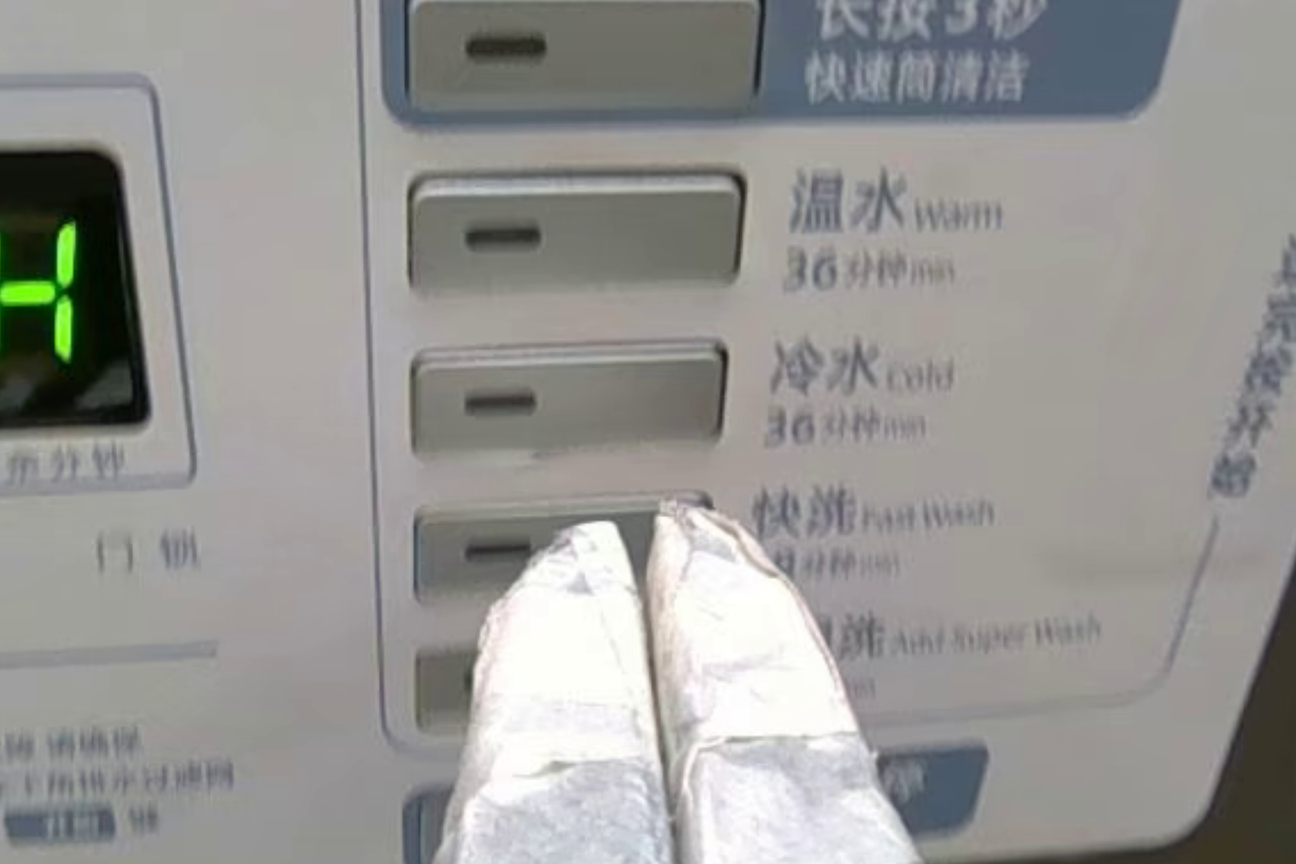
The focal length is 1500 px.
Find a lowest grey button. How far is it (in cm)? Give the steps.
Pixel: (506, 232)
Edges: (411, 235), (738, 227)
Apparent span = √((738 − 411)² + (235 − 227)²) = 327 px
Real span ≈ 2.9 cm
Depth = focal length × real span / apparent span = 1500 × 2.9 / 327 = 13.3 cm
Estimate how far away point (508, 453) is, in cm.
14.5
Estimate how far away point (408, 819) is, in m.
0.168
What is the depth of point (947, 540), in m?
0.159
